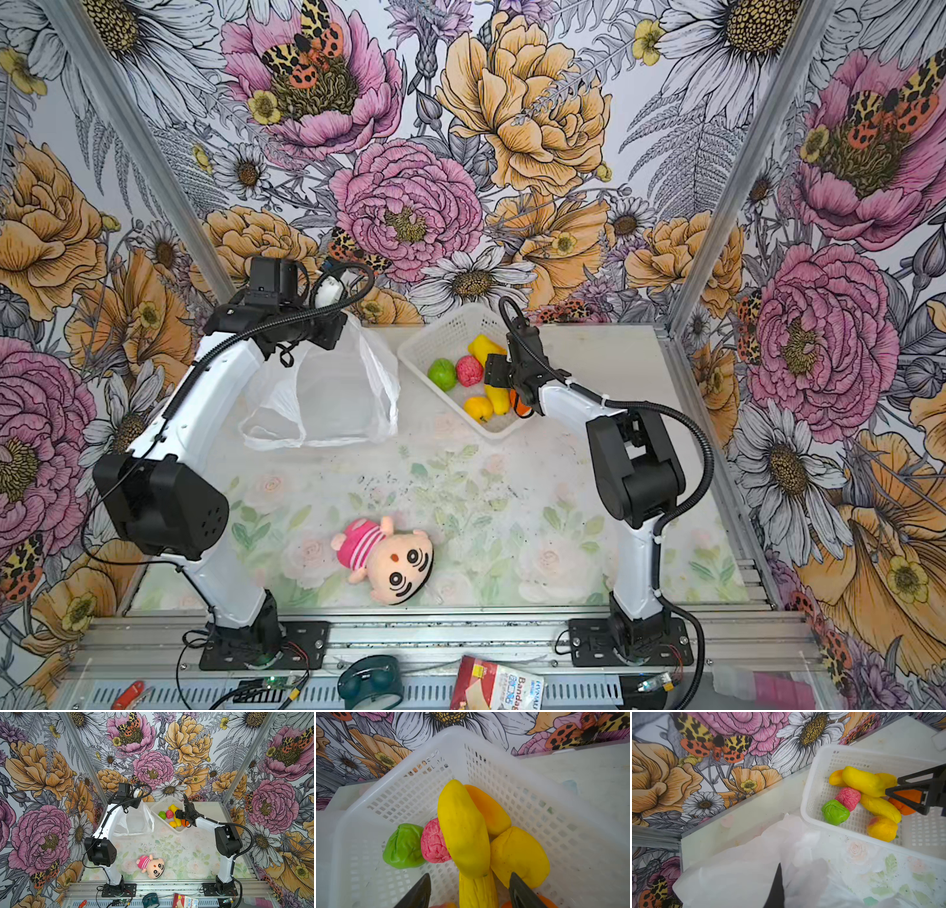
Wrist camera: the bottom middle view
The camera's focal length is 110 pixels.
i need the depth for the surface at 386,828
I'd estimate 23 cm.
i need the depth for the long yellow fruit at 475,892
I'd estimate 13 cm.
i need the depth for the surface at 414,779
I'd estimate 21 cm.
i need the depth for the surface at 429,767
I'd estimate 22 cm.
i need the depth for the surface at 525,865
I'd estimate 12 cm.
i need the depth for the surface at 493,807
I'd estimate 17 cm.
